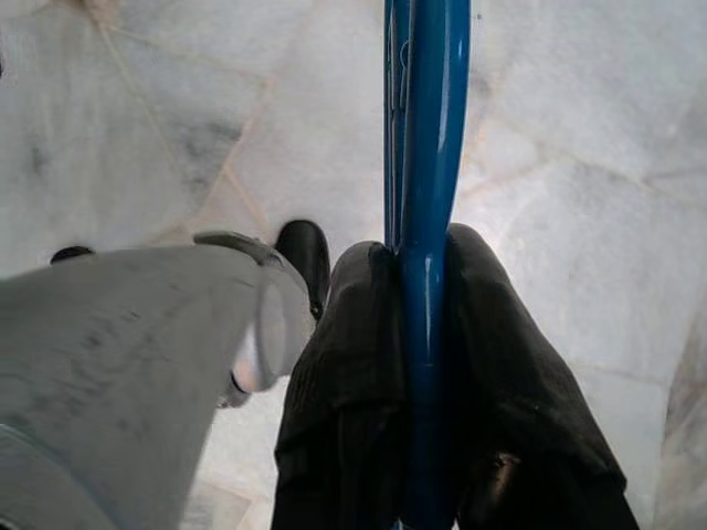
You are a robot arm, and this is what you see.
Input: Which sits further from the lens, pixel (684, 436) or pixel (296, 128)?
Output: pixel (684, 436)
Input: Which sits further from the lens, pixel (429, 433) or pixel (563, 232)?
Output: pixel (563, 232)
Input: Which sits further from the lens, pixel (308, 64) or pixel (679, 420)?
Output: pixel (679, 420)
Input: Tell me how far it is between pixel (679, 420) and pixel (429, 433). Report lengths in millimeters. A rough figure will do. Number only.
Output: 820
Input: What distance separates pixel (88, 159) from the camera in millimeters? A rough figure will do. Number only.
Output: 594
